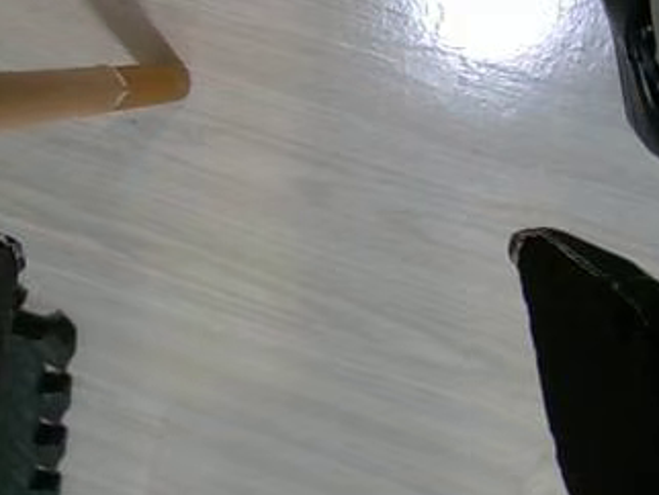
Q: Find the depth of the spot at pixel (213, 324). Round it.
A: The depth is 59cm.
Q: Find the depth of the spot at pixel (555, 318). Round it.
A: The depth is 11cm.
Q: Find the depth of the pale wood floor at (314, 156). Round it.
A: The depth is 52cm.
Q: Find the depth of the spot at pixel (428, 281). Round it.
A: The depth is 55cm.
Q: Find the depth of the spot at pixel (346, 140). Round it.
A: The depth is 51cm.
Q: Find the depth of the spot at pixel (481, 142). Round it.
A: The depth is 50cm.
